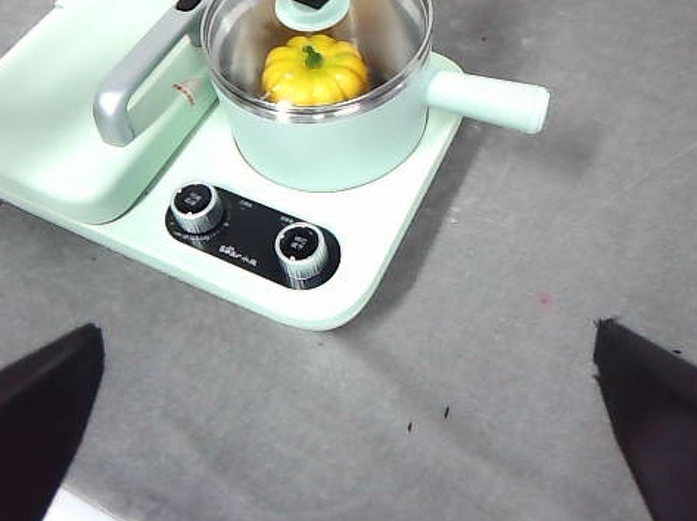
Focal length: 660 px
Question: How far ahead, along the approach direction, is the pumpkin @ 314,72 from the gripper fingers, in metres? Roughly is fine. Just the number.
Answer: 0.37

